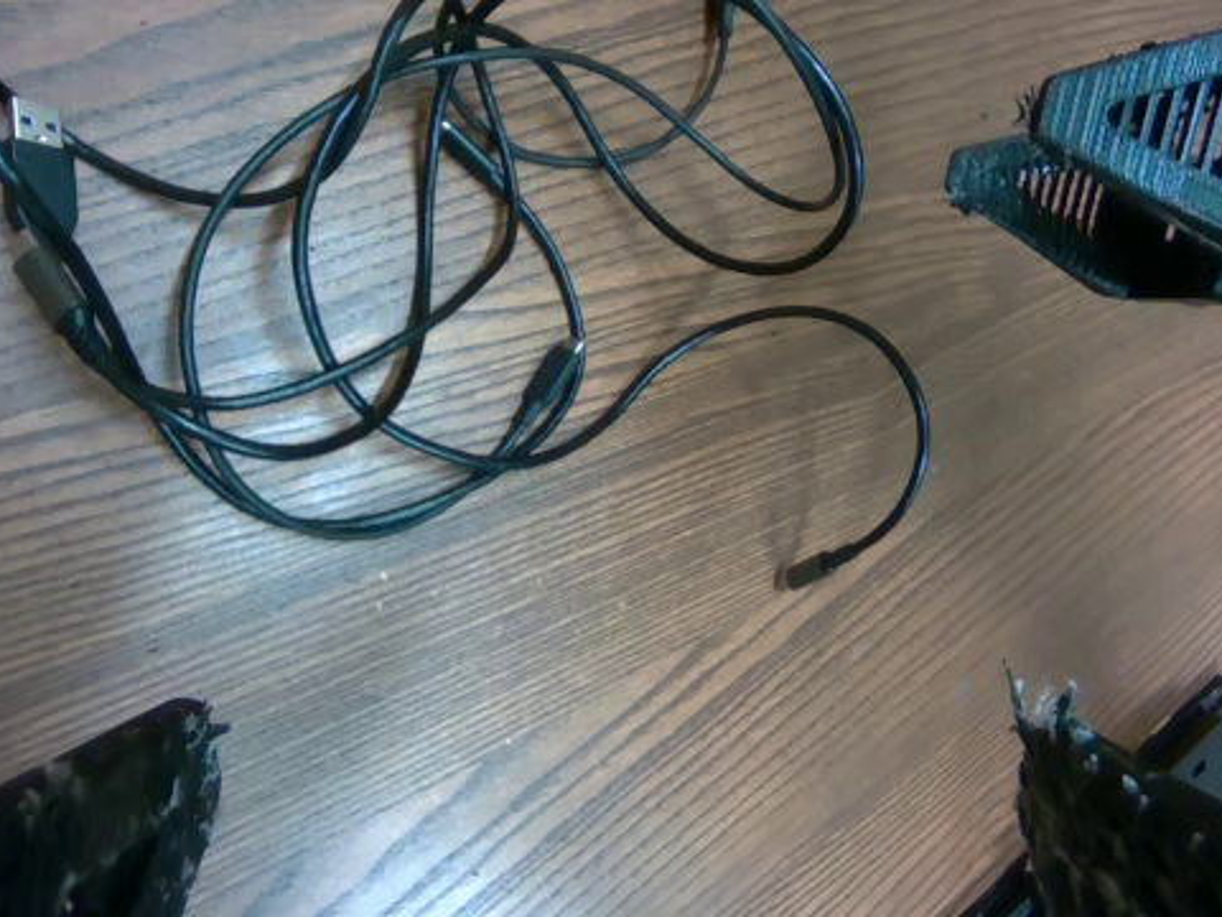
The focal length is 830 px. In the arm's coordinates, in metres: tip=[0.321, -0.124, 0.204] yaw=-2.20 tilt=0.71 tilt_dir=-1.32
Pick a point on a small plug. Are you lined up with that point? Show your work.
Small plug: at (44, 156)
Where the gripper would land, going straight down: (322, 594)
Error right in the image ≈ -0.084 m
Error up in the image ≈ 0.126 m
Image right, in the arm's axes = (cos(yaw), sin(yaw)) = (cos(-2.20), sin(-2.20)) = (-0.589, -0.808)
Image up, in the arm's axes = (-sin(yaw), cos(yaw)) = (0.808, -0.589)
Move = error right × image right + error up × image up = -0.084 × (-0.589, -0.808) + 0.126 × (0.808, -0.589) = (0.151, -0.006) m
Goal = tip + move = (0.321, -0.124) + (0.151, -0.006) = (0.472, -0.130) m
Distance to move = √(0.151² + (-0.006)²) = 0.151 m
Lined up (within 0.02 m)? 0.151 ≥ 0.02, so no
